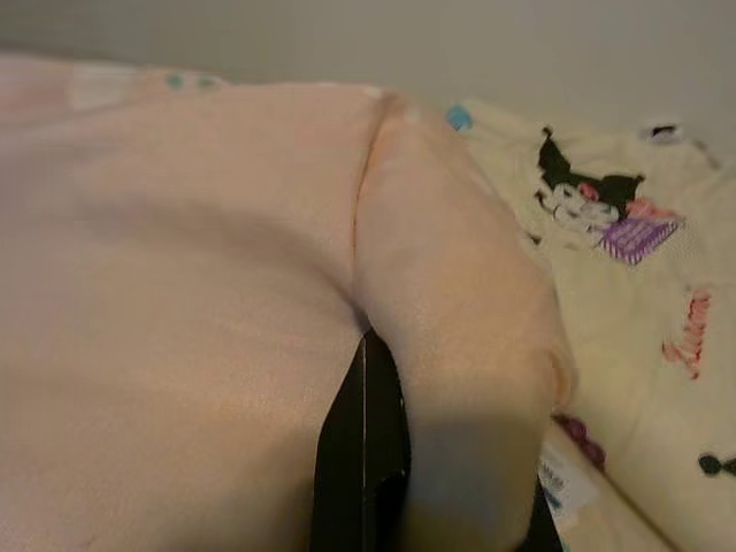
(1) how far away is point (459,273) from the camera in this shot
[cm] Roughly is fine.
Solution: Close to 9 centimeters.
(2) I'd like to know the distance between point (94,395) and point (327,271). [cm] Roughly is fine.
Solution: Around 6 centimeters, point to point.
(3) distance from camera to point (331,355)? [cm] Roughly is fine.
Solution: 11 centimeters from the camera.
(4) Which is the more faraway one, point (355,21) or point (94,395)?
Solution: Point (355,21) is further away.
